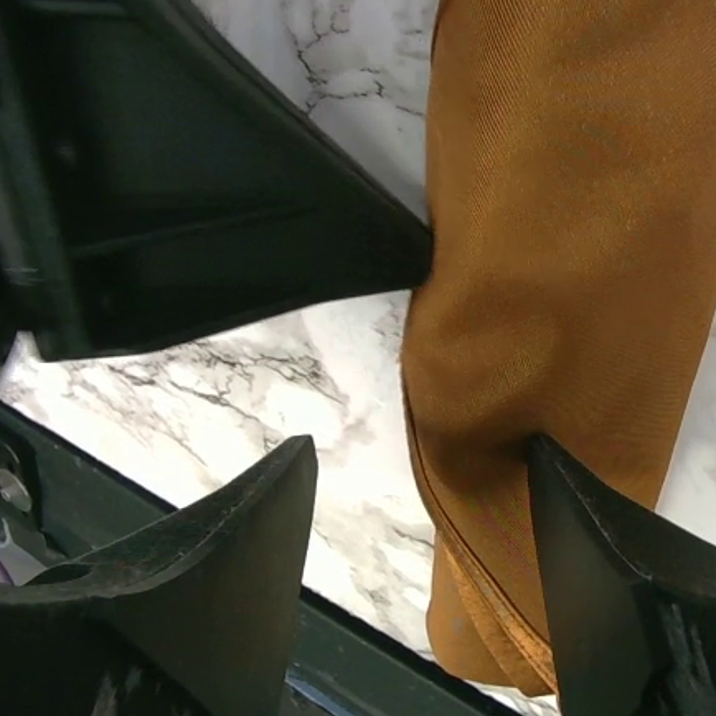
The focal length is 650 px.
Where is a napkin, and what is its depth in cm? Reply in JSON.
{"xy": [607, 215], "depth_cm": 12.3}
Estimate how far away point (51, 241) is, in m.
0.110
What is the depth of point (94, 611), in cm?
5.8
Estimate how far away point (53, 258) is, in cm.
11.2
